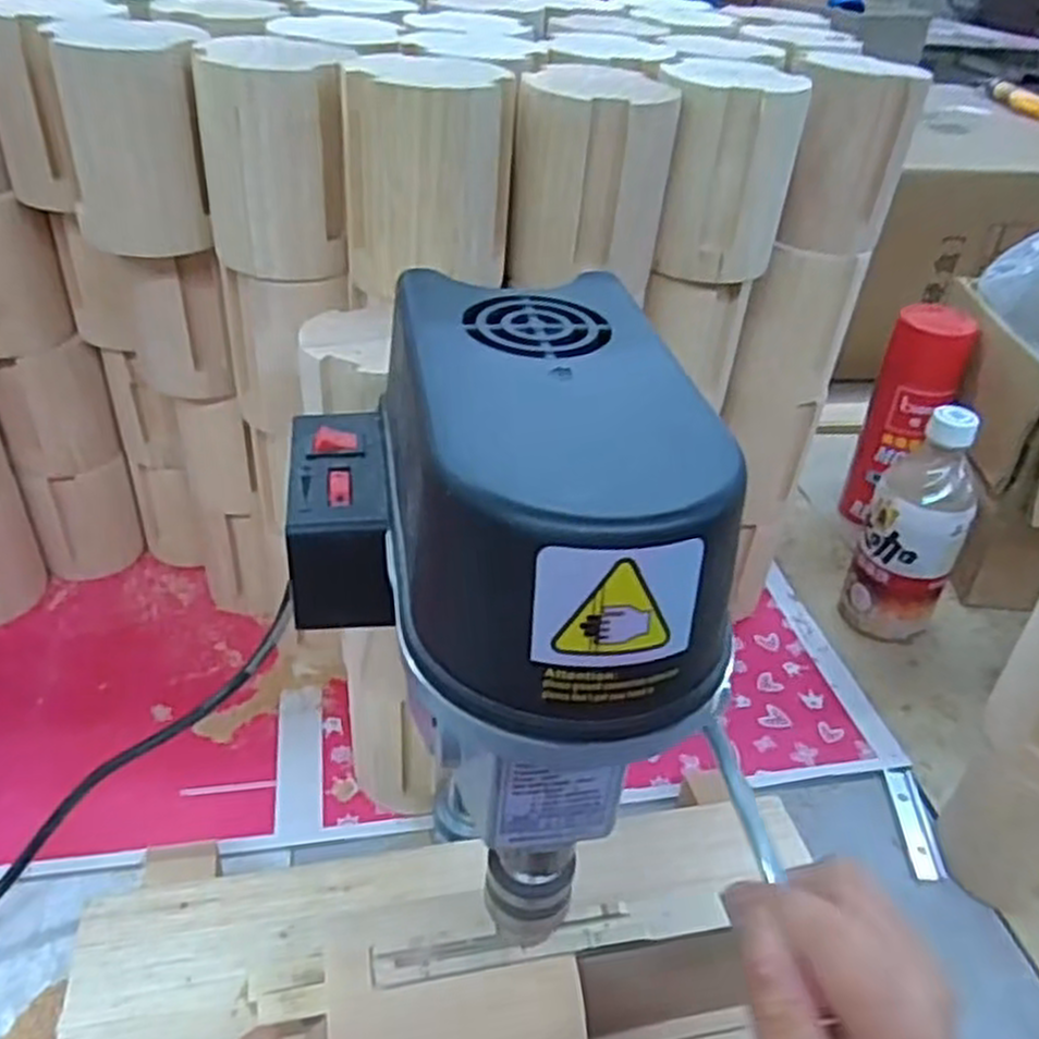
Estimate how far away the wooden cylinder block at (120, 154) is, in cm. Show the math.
Endpoints: (128, 20), (133, 258)
Actual size ≈ 12.3 cm
Size in pixels = √((133 − 128)² + (258 − 20)²) = 238 px
Focal length ≈ 870 px
Depth = focal length × actual size ÷ size in pixels = 870 × 12.3 ÷ 238 = 45.0 cm
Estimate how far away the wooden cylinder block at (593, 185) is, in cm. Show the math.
Endpoints: (587, 63), (555, 285)
Actual size ≈ 11.7 cm
Size in pixels = √((587 − 555)² + (285 − 63)²) = 224 px
Depth = focal length × actual size ÷ size in pixels = 870 × 11.7 ÷ 224 = 45.4 cm
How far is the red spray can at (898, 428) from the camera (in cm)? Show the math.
Endpoints: (932, 302), (857, 525)
Actual size ≈ 20.5 cm
Size in pixels = √((932 − 857)² + (525 − 302)²) = 235 px
Depth = focal length × actual size ÷ size in pixels = 870 × 20.5 ÷ 235 = 75.9 cm
